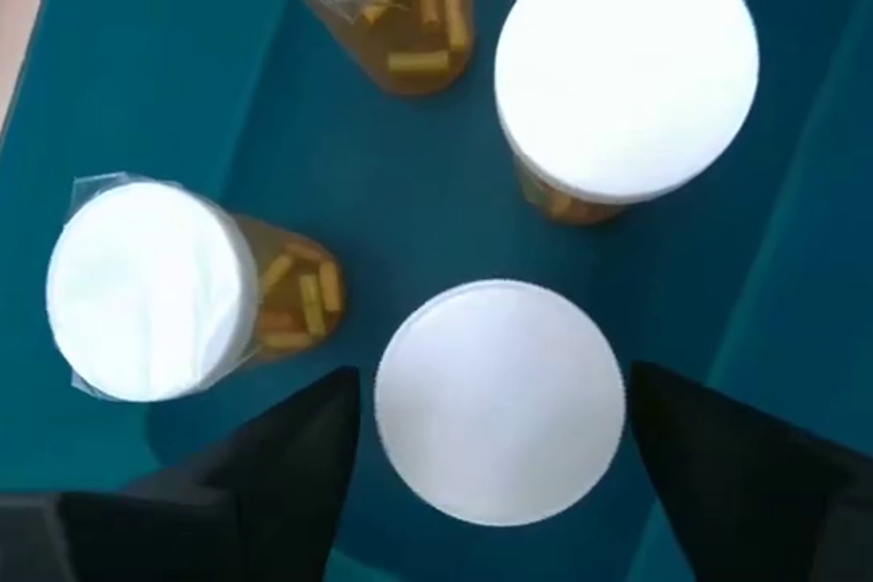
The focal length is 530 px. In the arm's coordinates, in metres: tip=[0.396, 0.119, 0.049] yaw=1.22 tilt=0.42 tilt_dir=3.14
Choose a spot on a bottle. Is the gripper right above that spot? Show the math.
Bottle: pixel (498, 424)
Where the gripper would land: (491, 387)
Error right in the picture ≈ 0.003 m
Error up in the picture ≈ -0.004 m
Picture right, in the arm's axes = (cos(yaw), sin(yaw)) = (cos(1.22), sin(1.22)) = (0.344, 0.939)
Picture up, in the arm's axes = (-sin(yaw), cos(yaw)) = (-0.939, 0.344)
Move = error right × picture right + error up × picture up = 0.003 × (0.344, 0.939) + (-0.004) × (-0.939, 0.344) = (0.005, 0.001) m
New position = tip + move = (0.396, 0.119) + (0.005, 0.001) = (0.401, 0.120) m
Length of the move = √(0.005² + 0.001²) = 0.005 m
Lined up (within 0.02 m)? 0.005 < 0.02, so yes
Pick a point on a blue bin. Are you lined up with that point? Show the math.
Blue bin: pixel (843, 243)
Where the gripper would land: (491, 387)
Error right in the picture ≈ 0.085 m
Error up in the picture ≈ 0.033 m
Picture right, in the arm's axes = (cos(yaw), sin(yaw)) = (cos(1.22), sin(1.22)) = (0.344, 0.939)
Picture up, in the arm's axes = (-sin(yaw), cos(yaw)) = (-0.939, 0.344)
Move = error right × picture right + error up × picture up = 0.085 × (0.344, 0.939) + 0.033 × (-0.939, 0.344) = (-0.002, 0.091) m
New position = tip + move = (0.396, 0.119) + (-0.002, 0.091) = (0.394, 0.210) m
Length of the move = √((-0.002)² + 0.091²) = 0.091 m
Lined up (within 0.02 m)? 0.091 ≥ 0.02, so no
